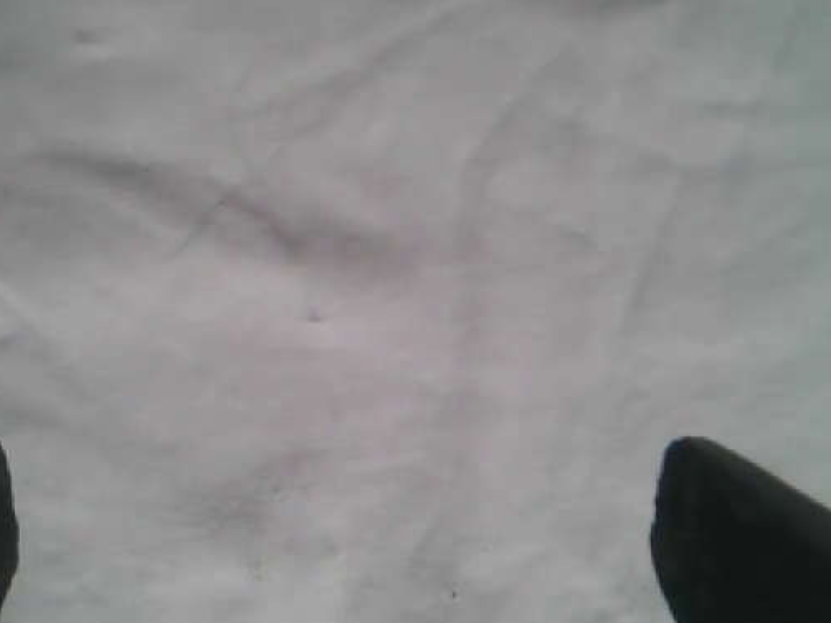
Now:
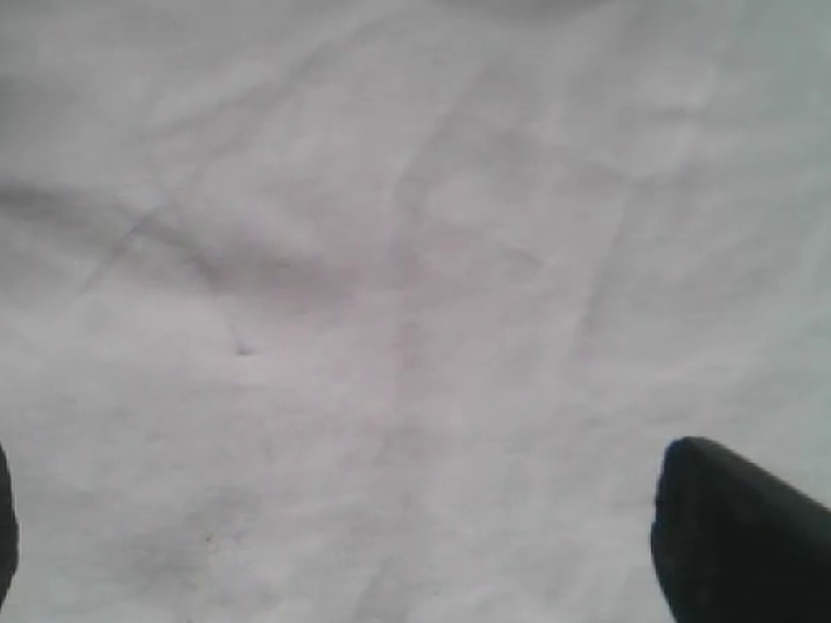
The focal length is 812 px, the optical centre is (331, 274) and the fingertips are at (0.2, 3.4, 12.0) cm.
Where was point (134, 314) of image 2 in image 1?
[218, 280]
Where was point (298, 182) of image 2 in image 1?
[371, 163]
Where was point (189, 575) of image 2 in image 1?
[258, 522]
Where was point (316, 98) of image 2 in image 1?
[392, 85]
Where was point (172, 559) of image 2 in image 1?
[244, 506]
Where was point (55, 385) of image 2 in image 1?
[144, 343]
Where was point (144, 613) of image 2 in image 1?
[215, 556]
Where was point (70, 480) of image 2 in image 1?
[154, 430]
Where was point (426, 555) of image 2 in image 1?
[476, 513]
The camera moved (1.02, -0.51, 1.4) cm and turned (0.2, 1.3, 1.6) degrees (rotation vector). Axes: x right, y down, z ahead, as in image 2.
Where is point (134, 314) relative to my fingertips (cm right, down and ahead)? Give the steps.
In image 1: (218, 280)
Lens distortion: small
Corrected for the turn = (218, 280) rotated by (-0.2, -1.3, -1.6) degrees = (199, 286)
Shift in x = 199 - 134 = 65 px
Pixels from centre = 199 - 331 = -132 px
Depth = (focal length · move right - pixels from centre · move ahead) / shift = (812 · 1.02 - (-132) · 1.4) / 65 = (828.24 - (-184.8)) / 65 = 1013.04 / 65 = 15.6 cm
Right of the camera = (x - centre x) · depth / focal length = (134 - 331) · 15.6 / 812 = -3.8 cm
Down from the camera = (y - centre y) · depth / focal length = (314 - 274) · 15.6 / 812 = 0.8 cm
Offset = (right, down, depth) - fingertips = (-3.8, 0.8, 15.6) - (0.2, 3.4, 12.0) = (-4.0, -2.6, 3.6) cm
Between the fingers? no
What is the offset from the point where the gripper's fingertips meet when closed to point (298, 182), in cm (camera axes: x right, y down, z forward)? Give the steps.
In image 1: (371, 163)
Lens distortion: small
Corrected for the turn = (371, 163) rotated by (-0.2, -1.3, -1.6) degrees = (349, 165)
Shift in x = 349 - 298 = 51 px
Pixels from centre = 349 - 331 = 18 px
Depth = (focal length · move right - pixels from centre · move ahead) / shift = (812 · 1.02 - 18 · 1.4) / 51 = (828.24 - 25.2) / 51 = 803.04 / 51 = 15.7 cm
Right of the camera = (x - centre x) · depth / focal length = (298 - 331) · 15.7 / 812 = -0.6 cm
Down from the camera = (y - centre y) · depth / focal length = (182 - 274) · 15.7 / 812 = -1.8 cm
Offset = (right, down, depth) - fingertips = (-0.6, -1.8, 15.7) - (0.2, 3.4, 12.0) = (-0.8, -5.2, 3.7) cm
Between the fingers? no
